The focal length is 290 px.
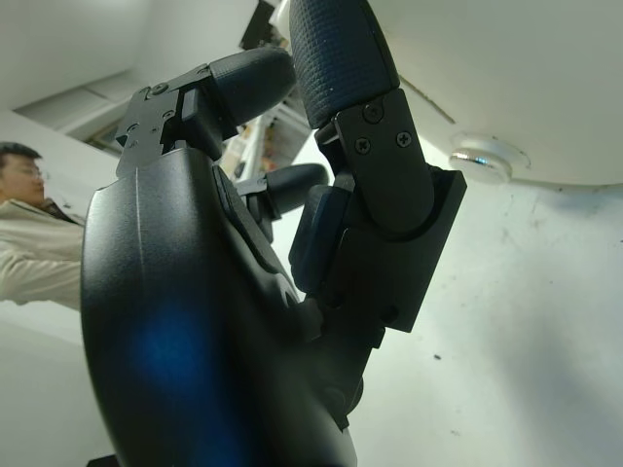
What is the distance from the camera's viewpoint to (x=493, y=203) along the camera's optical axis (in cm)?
20.3

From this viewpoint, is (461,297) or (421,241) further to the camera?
(461,297)

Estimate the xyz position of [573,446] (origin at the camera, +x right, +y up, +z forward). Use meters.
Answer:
(0.123, -0.100, 0.125)

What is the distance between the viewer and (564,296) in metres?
0.15

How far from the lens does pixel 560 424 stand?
0.13 meters

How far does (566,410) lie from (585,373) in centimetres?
2.0

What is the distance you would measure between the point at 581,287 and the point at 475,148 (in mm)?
90

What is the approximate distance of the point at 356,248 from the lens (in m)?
0.08

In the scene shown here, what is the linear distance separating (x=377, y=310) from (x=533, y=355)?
13.4 centimetres

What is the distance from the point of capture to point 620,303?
130 mm

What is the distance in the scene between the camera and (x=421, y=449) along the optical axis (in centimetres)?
18.1

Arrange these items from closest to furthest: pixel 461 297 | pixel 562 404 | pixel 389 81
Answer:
pixel 389 81 → pixel 562 404 → pixel 461 297

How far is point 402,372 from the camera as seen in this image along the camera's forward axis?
0.694 ft

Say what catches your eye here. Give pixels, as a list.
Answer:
- light jacket (33, 253)

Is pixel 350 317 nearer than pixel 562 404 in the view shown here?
Yes

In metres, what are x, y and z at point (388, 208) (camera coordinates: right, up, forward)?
(0.022, 0.004, 0.074)

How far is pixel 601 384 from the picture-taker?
0.12 m

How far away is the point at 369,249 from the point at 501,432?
0.15m
